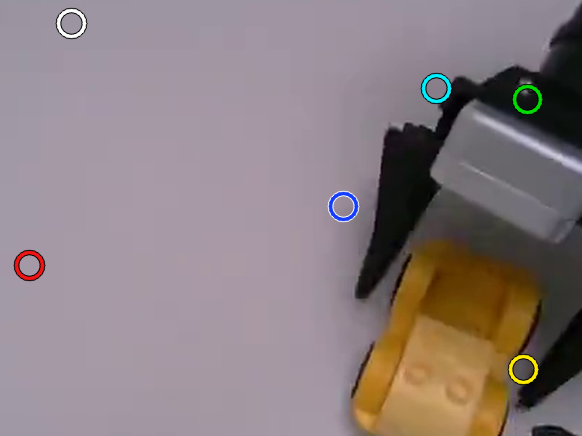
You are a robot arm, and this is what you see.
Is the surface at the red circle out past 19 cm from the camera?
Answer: yes
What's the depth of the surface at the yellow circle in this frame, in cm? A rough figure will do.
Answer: 25 cm
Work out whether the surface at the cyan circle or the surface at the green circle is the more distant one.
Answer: the surface at the cyan circle
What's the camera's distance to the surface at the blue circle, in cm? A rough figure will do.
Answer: 30 cm
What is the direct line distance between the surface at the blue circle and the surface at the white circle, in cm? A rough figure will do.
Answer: 25 cm
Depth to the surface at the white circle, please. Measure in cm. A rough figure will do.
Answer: 40 cm
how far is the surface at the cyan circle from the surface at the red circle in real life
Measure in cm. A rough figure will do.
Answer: 26 cm
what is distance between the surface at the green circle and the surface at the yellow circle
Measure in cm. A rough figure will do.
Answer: 14 cm
